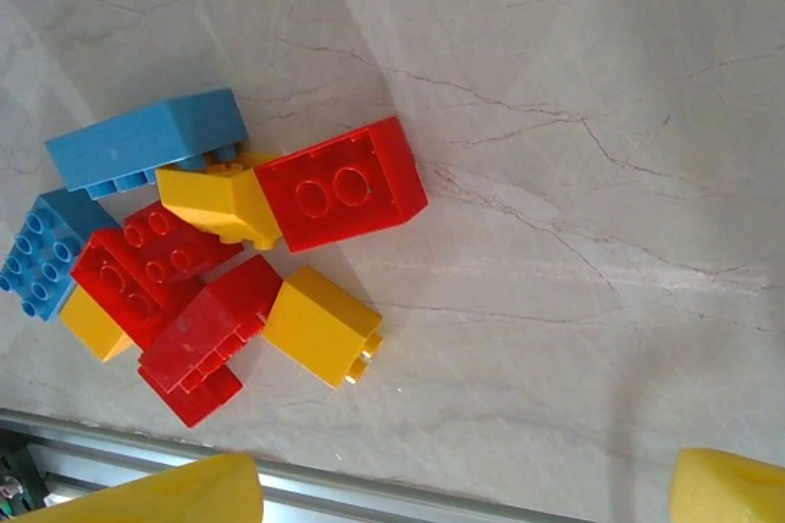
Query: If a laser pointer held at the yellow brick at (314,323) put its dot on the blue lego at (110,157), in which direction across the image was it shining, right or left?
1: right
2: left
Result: 2
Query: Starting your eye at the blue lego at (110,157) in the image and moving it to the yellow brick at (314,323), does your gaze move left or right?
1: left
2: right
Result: 2
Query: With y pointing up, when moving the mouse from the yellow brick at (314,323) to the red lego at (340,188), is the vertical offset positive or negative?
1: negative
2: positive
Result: 2
